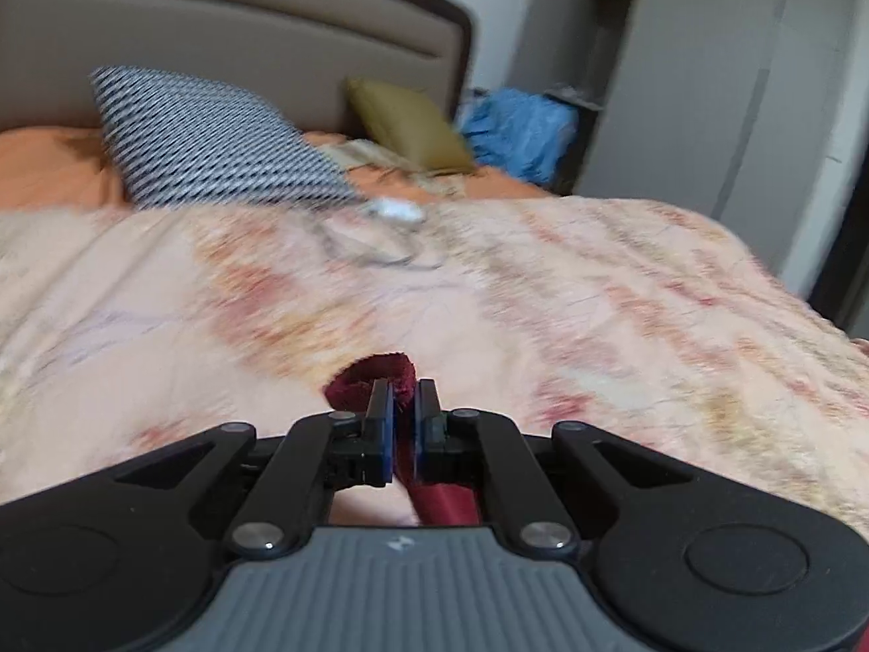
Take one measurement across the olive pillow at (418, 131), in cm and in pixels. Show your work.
True span ≈ 47.6 cm
Edge pixels: (346, 81), (474, 170)
Span in pixels = √((474 − 346)² + (170 − 81)²) = 156 px
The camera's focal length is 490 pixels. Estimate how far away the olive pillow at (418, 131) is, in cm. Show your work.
Distance = focal length × true span ÷ span in pixels = 490 × 47.6 ÷ 156 = 149.5 cm
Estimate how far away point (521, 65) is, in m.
2.557
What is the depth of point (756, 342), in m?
0.721
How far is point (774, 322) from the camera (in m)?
0.891
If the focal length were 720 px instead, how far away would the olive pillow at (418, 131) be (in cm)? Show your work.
Distance = focal length × true span ÷ span in pixels = 720 × 47.6 ÷ 156 = 219.7 cm
